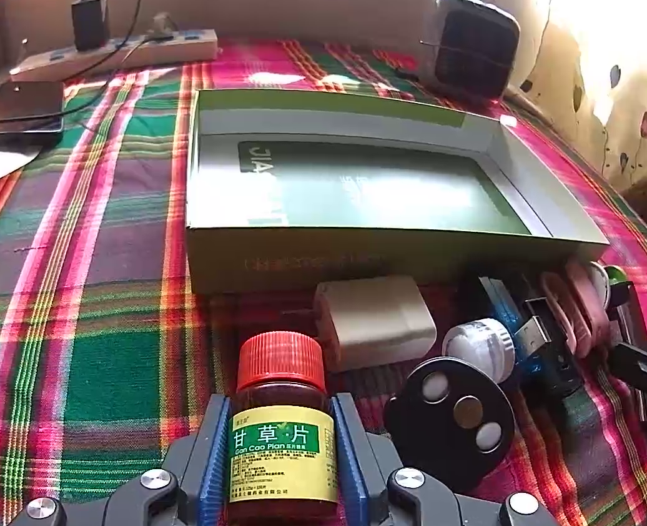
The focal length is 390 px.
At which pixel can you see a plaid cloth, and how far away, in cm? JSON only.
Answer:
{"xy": [29, 357], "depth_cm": 11.7}

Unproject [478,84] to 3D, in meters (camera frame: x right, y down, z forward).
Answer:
(0.192, -0.220, 0.407)

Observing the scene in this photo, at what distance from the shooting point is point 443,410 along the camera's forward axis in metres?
0.119

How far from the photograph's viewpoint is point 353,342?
13.0 cm

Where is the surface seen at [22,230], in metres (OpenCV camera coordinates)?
(-0.163, -0.023, 0.164)

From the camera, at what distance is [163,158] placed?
0.734ft

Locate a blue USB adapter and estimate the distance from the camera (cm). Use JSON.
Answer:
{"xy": [538, 332], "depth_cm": 13.2}

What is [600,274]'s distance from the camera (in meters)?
0.176

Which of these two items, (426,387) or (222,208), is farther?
(222,208)

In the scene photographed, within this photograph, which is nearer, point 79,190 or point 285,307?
point 285,307

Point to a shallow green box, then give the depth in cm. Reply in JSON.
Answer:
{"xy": [210, 182], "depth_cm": 20.9}

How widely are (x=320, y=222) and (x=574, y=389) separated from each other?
0.485ft

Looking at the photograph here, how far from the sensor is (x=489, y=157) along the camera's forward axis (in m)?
0.306

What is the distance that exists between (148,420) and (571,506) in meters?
0.174

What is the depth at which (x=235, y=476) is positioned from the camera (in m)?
0.084

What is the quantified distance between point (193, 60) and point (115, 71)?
91 mm

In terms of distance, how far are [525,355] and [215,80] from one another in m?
0.343

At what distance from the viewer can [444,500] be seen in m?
0.067

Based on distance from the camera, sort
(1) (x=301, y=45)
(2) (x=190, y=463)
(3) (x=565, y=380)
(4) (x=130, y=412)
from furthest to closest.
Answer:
(1) (x=301, y=45), (3) (x=565, y=380), (4) (x=130, y=412), (2) (x=190, y=463)

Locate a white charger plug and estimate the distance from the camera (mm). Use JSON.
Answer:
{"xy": [373, 325], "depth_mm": 136}

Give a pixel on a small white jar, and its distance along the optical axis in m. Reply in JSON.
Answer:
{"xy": [479, 344], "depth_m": 0.133}

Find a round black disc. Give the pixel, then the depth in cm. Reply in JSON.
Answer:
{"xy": [457, 419], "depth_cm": 11.7}

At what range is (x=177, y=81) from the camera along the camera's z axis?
1.057 ft
